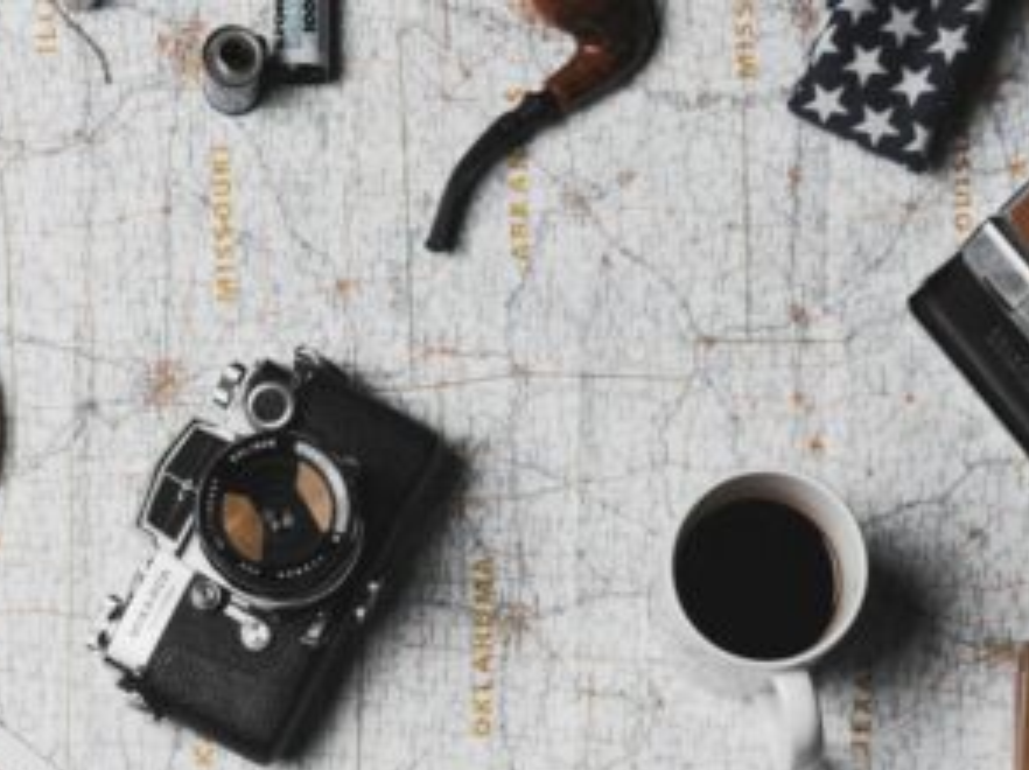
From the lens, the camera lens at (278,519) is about 37.0 inches away.
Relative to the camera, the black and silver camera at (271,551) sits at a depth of 36.9 inches.
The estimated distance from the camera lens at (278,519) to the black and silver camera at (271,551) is 0.5 inches.
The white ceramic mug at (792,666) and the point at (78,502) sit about 11.0 inches from each other.
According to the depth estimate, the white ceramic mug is 36.0 inches from the camera.
